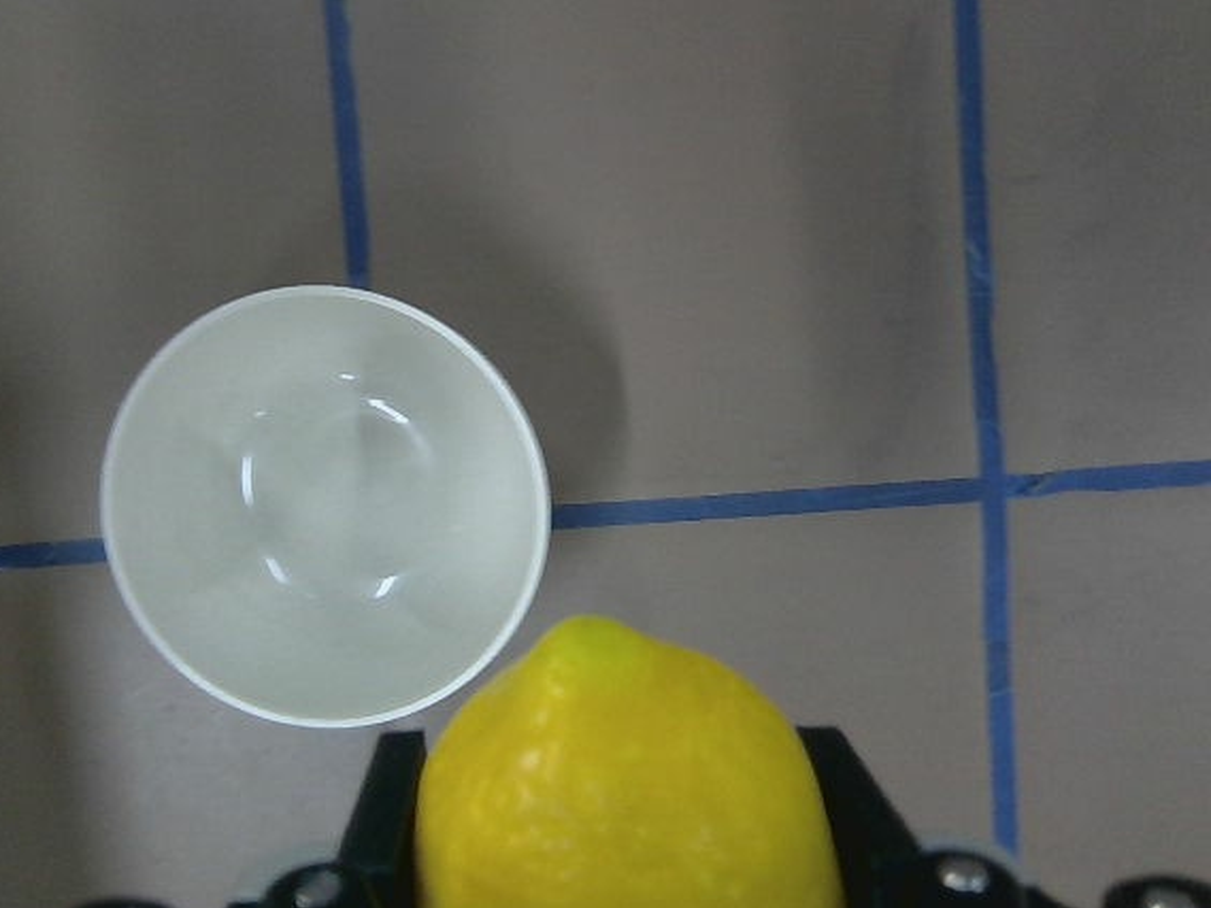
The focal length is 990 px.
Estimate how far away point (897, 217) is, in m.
0.388
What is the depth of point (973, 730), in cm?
40.5
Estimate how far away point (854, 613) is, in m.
0.402
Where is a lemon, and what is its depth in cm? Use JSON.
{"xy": [618, 785], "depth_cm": 13.3}
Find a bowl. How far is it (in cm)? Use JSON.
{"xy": [324, 485], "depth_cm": 40.2}
